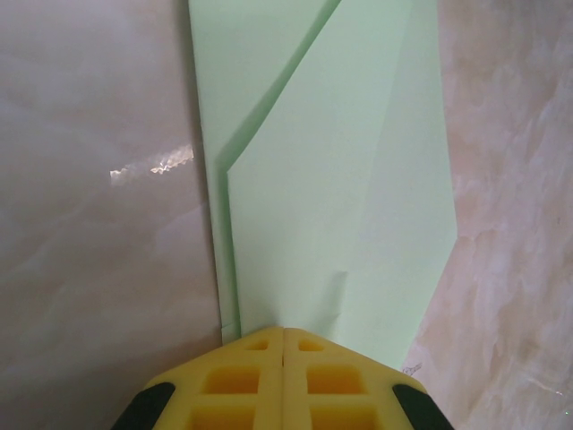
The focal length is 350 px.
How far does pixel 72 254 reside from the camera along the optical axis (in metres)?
0.066

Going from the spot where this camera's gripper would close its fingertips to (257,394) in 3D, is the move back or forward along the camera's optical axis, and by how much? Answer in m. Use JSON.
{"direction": "back", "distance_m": 0.033}

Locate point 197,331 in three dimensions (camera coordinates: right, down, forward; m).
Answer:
(-0.019, 0.026, 0.082)

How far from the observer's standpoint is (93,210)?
67mm

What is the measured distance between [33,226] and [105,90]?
0.091ft

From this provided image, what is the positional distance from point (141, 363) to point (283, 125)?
6.3 centimetres

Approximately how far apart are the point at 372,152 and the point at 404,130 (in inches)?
0.68

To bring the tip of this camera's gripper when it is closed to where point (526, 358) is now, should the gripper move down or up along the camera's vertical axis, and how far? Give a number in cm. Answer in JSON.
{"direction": "down", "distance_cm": 4.8}

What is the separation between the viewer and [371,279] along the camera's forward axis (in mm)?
113

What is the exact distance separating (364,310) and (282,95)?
0.071m

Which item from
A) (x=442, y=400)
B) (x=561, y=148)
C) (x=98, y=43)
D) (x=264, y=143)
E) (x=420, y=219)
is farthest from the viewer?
(x=561, y=148)

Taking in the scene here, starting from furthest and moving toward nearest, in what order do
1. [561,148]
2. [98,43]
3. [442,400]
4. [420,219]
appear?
[561,148] → [442,400] → [420,219] → [98,43]

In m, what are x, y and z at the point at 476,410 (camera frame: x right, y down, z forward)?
(0.097, 0.095, 0.172)

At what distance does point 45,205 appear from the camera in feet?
0.204

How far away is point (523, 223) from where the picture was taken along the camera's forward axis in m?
0.180

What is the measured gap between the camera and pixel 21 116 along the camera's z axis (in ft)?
0.193

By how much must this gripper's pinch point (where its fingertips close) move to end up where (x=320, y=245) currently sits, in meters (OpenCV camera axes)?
(0.010, -0.026, 0.005)

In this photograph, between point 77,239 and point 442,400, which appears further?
point 442,400

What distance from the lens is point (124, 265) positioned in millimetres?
71

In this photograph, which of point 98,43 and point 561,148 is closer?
point 98,43

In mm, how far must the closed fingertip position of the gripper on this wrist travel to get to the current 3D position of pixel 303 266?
22

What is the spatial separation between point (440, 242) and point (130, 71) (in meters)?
0.120

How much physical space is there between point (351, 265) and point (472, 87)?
0.091m

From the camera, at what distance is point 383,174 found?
0.111 meters

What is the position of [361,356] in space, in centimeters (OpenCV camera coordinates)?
(1.7, 2.9, 7.4)

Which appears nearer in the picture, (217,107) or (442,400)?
(217,107)

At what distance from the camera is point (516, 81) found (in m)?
0.158
